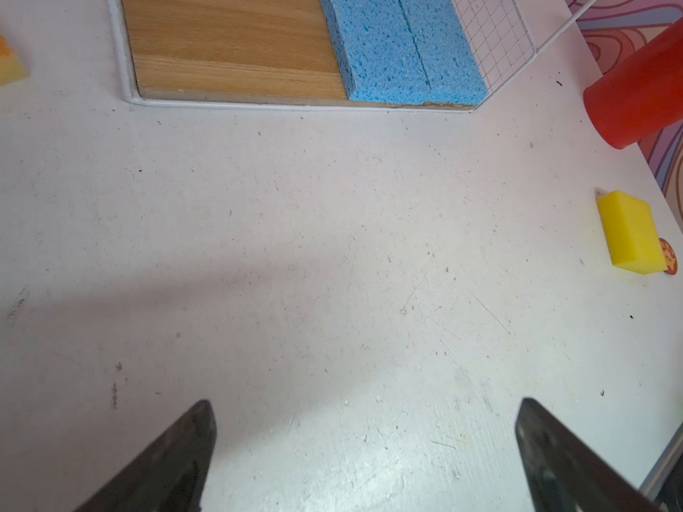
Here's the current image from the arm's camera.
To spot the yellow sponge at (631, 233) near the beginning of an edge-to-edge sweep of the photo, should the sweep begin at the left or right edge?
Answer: right
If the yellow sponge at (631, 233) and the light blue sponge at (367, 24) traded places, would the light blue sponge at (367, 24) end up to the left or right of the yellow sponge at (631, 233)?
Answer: right
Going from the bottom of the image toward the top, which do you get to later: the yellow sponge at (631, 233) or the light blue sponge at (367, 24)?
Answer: the light blue sponge
